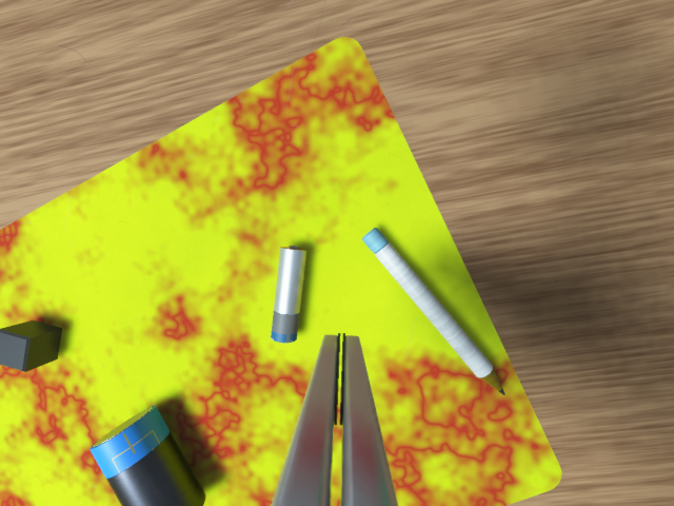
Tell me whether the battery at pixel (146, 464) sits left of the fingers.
yes
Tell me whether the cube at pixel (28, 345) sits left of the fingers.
yes
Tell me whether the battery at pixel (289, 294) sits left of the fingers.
yes
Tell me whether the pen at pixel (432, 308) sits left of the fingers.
no
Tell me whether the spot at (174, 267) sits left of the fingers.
yes
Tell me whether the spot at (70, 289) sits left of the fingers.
yes
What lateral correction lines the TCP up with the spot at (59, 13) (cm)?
Around 17 centimetres to the left.
